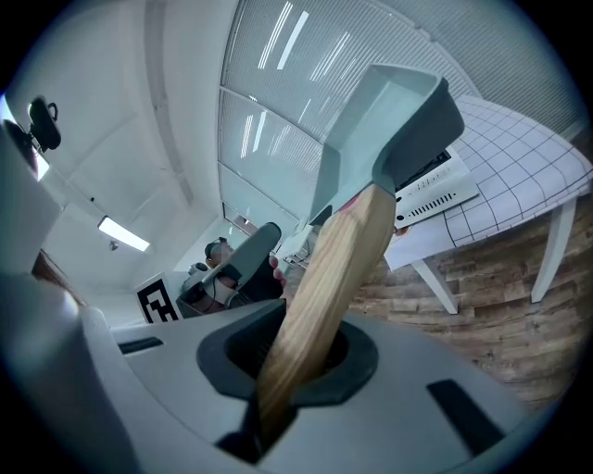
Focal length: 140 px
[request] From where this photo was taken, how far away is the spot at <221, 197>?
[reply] approx. 2.7 meters
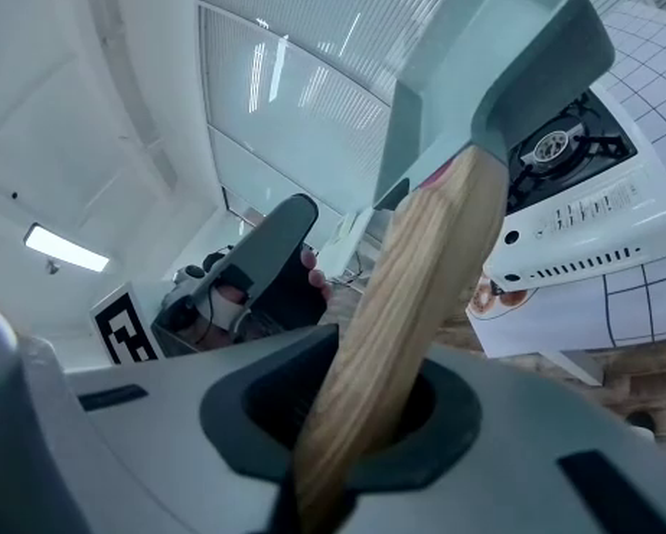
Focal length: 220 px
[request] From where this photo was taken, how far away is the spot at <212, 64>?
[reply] approx. 1.0 meters
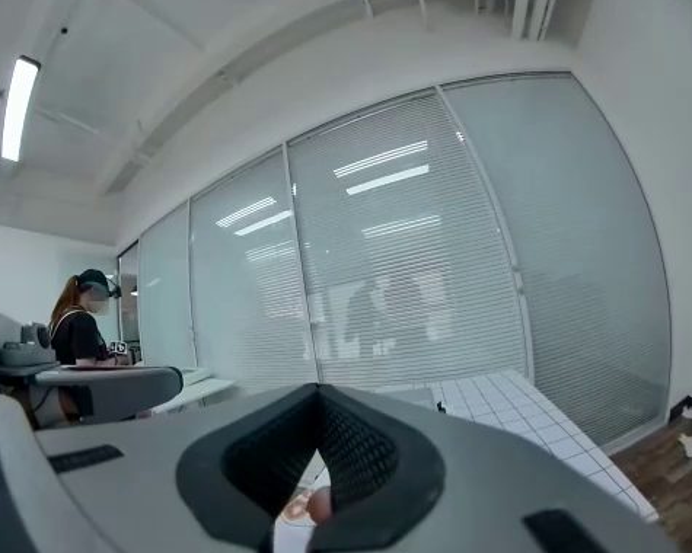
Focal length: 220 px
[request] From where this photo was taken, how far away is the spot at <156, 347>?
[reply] approx. 1.7 meters
